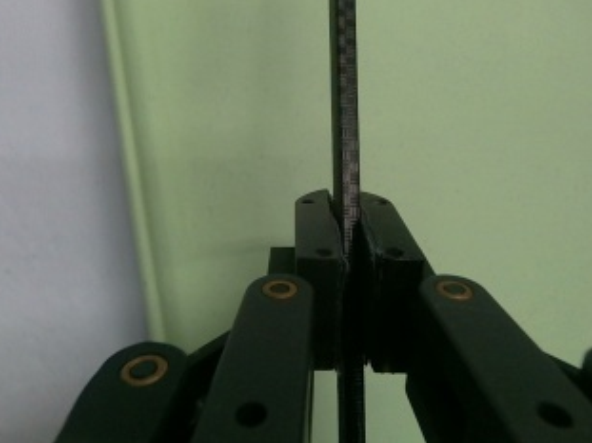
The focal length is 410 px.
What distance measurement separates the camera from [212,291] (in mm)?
112

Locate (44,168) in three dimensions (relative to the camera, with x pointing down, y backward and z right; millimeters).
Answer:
(-13, -103, -63)

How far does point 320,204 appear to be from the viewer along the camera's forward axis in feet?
0.312

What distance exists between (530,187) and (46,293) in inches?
7.05

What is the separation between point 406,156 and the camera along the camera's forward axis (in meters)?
0.148

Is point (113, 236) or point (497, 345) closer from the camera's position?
point (497, 345)

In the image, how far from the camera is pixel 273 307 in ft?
0.222

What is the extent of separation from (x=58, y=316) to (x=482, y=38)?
18.8cm

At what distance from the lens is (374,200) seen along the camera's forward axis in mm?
97

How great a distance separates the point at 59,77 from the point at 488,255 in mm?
153

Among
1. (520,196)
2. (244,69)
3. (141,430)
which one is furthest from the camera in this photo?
(520,196)

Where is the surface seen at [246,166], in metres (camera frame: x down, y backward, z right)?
(-0.016, -0.122, -0.015)

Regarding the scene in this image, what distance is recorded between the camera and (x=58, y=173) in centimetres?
10.4

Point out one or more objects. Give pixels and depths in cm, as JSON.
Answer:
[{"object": "stick", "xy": [347, 107], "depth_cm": 8.7}, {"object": "green tray", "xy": [513, 135], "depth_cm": 17.5}]

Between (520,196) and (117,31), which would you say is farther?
(520,196)

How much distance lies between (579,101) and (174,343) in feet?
0.702

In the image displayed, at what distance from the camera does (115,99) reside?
4.44 inches

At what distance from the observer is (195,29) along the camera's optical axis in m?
0.122
